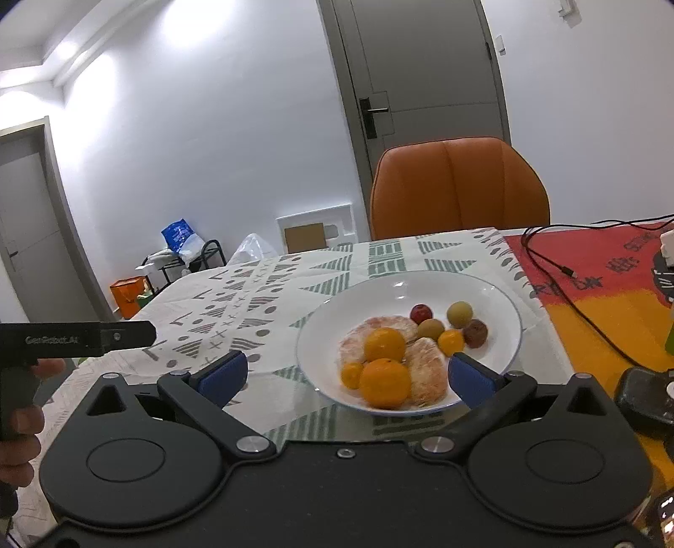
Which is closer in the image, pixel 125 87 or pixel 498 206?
pixel 498 206

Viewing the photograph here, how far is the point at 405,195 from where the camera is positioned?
758 millimetres

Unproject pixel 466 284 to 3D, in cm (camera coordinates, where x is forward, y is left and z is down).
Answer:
(32.5, -13.1, 0.7)

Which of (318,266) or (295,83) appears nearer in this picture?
(318,266)

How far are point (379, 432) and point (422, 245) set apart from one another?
370 millimetres

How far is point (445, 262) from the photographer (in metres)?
0.451

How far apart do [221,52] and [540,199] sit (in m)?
1.874

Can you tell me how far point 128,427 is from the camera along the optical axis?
0.172ft

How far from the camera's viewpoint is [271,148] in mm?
1699

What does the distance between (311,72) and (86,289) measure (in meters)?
2.599

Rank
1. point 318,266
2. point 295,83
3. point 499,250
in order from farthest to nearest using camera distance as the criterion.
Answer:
point 295,83 → point 318,266 → point 499,250

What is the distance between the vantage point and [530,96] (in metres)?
1.067

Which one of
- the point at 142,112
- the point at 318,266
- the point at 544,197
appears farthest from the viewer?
the point at 142,112

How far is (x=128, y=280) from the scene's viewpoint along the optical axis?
2.186 m

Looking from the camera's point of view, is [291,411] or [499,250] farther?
[499,250]

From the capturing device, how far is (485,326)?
269 millimetres

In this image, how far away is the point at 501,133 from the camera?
57.90 inches

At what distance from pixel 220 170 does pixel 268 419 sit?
6.162ft

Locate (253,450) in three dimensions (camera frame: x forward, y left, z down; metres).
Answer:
(0.054, 0.018, 0.034)

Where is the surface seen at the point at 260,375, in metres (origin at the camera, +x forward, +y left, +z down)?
(0.315, 0.091, 0.102)

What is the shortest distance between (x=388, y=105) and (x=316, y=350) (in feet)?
5.248

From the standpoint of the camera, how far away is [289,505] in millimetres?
41

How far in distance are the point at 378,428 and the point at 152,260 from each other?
219.9 centimetres
